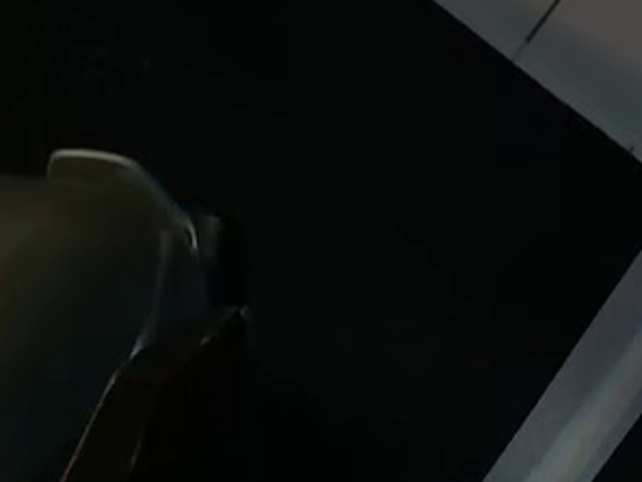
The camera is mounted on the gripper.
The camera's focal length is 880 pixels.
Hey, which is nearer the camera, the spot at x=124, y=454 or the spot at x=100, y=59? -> The spot at x=124, y=454
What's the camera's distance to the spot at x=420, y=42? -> 60.3 cm
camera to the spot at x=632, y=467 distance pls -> 62.9 cm
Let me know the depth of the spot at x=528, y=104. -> 60.8 cm
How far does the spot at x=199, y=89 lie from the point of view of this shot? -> 60.0 cm
